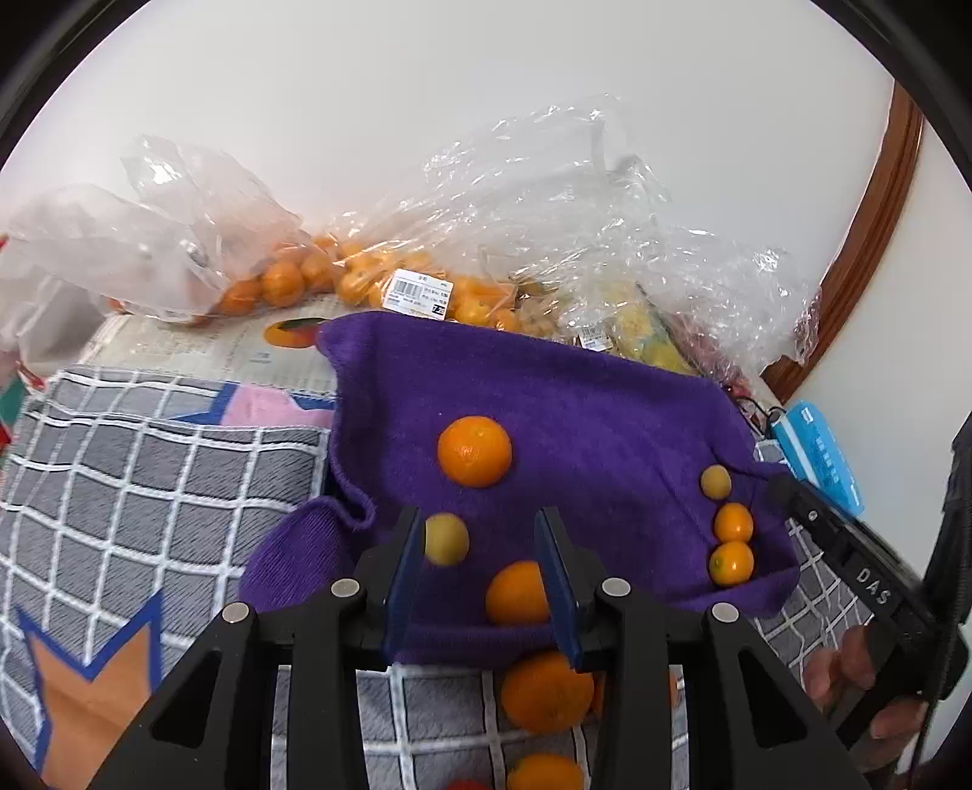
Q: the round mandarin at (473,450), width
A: Somewhere near 1.6 inches.
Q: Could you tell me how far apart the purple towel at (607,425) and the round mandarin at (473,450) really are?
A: ~5.3 inches
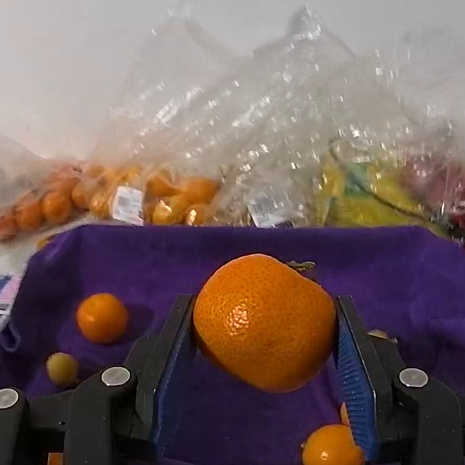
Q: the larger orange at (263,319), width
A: Somewhere near 1.6 inches.
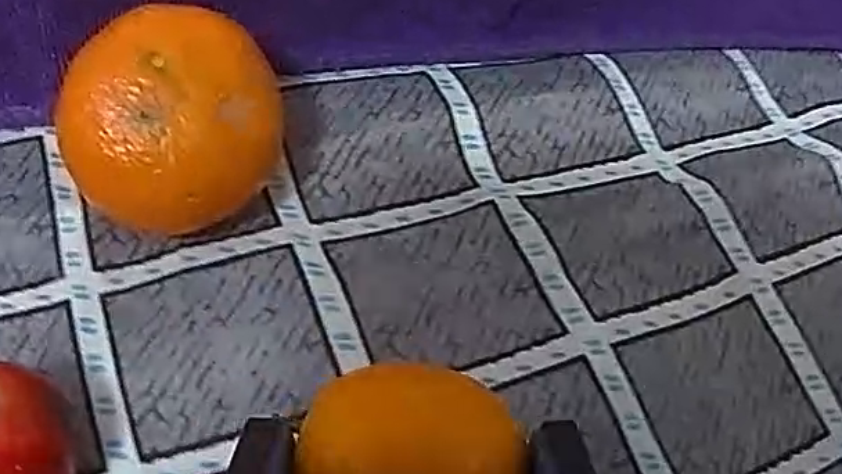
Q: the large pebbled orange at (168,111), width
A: Somewhere near 1.6 inches.
